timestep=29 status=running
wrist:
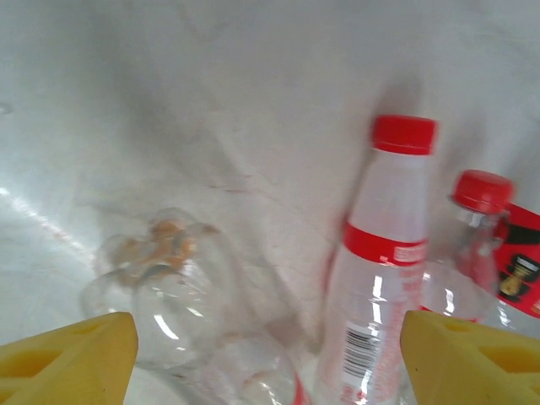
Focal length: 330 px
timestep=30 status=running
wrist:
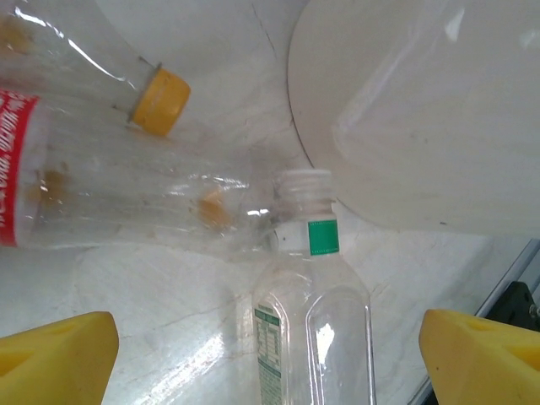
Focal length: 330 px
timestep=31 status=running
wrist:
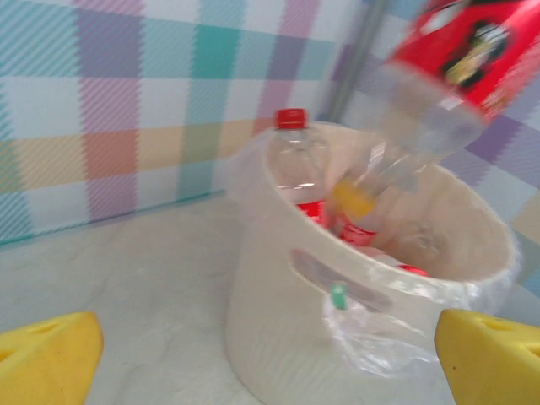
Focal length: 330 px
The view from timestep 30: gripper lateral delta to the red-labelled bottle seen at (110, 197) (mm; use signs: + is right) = -67
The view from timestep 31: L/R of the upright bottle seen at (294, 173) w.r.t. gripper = right
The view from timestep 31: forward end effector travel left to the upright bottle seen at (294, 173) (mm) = 249
